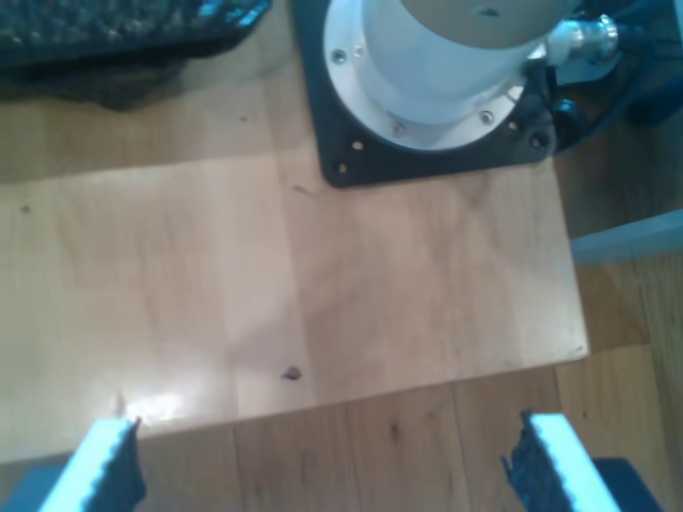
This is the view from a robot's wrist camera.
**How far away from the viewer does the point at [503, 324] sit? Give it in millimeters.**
Maybe 396 millimeters.

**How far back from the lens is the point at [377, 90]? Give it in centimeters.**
I'd estimate 36.5 centimeters.

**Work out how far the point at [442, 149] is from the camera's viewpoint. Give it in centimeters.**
Approximately 37.8 centimeters.

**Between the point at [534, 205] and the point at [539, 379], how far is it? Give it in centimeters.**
~84.6 centimeters

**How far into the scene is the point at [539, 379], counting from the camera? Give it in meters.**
Looks like 1.177 meters.

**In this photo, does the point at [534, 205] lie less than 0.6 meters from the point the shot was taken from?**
Yep

